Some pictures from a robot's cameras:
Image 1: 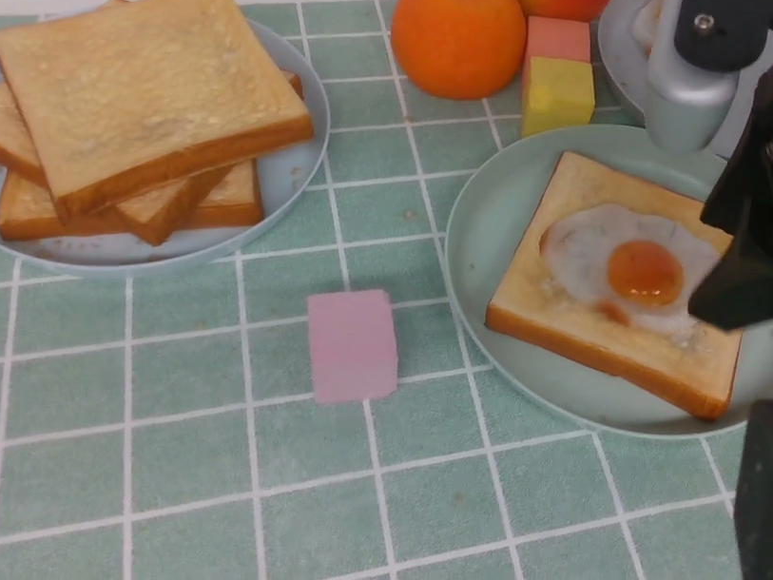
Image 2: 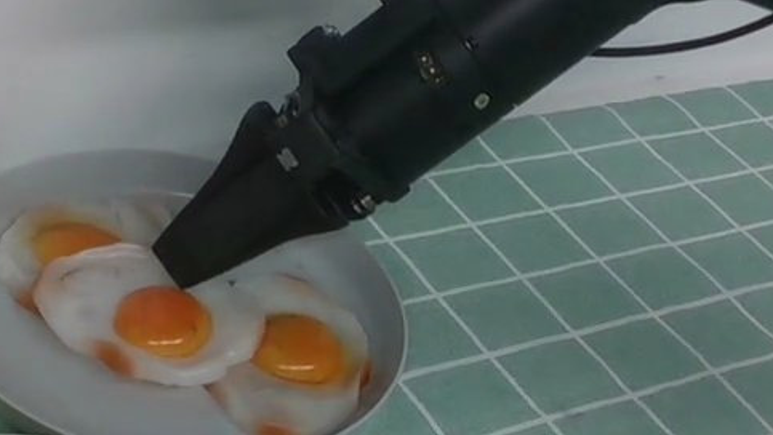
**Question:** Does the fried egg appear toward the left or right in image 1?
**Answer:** right

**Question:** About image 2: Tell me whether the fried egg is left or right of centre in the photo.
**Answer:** left

